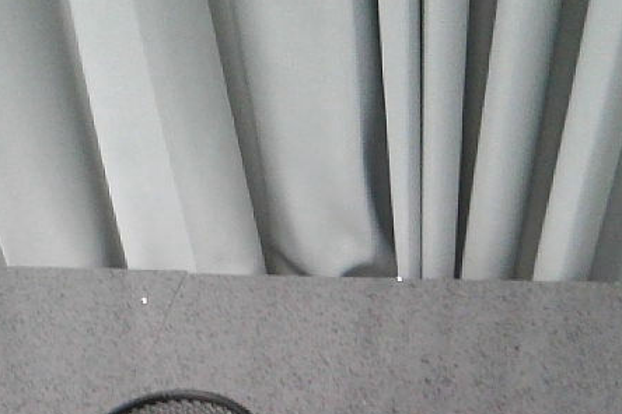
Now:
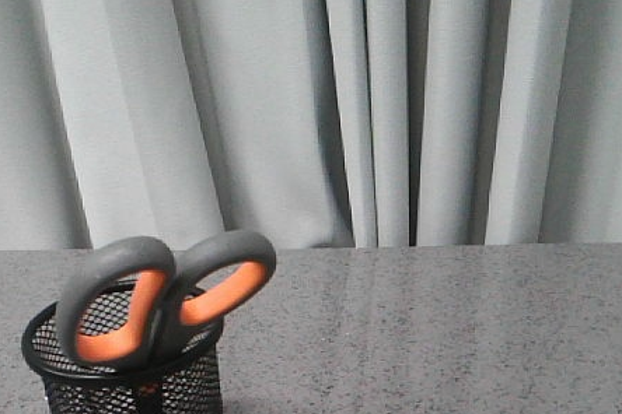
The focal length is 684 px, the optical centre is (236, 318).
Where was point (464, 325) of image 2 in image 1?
[510, 390]
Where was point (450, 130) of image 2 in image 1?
[504, 164]
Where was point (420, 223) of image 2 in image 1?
[467, 254]
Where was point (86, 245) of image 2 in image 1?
[120, 264]
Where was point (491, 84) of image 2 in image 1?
[551, 115]
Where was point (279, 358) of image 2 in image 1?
out of view
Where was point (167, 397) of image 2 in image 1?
out of view
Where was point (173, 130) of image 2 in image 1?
[210, 155]
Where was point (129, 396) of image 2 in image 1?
out of view
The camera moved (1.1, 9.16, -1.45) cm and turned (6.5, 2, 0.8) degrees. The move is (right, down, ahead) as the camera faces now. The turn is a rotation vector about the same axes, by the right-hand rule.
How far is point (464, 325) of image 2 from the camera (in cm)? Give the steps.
Same point in image 1: (510, 390)
Lens distortion: small
With the camera's turn undone = (510, 390) rotated by (-6.5, -2, -0.8) degrees = (489, 465)
Shift in y = 465 - 325 = 140 px
Pixels from centre = 465 - 318 = 147 px
Depth = (focal length · move down - pixels from centre · move ahead) / shift = (684 · 9.16 - 147 · (-1.45)) / 140 = (6265.44 - (-213.15)) / 140 = 6478.59 / 140 = 46.3 cm
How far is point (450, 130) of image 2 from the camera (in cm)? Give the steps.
Same point in image 1: (504, 164)
Lens distortion: small
With the camera's turn undone = (504, 164) rotated by (-6.5, -2, -0.8) degrees = (470, 242)
Shift in y = 242 - 130 = 112 px
Pixels from centre = 242 - 318 = -76 px
Depth = (focal length · move down - pixels from centre · move ahead) / shift = (684 · 9.16 - (-76) · (-1.45)) / 112 = (6265.44 - 110.2) / 112 = 6155.24 / 112 = 55.0 cm
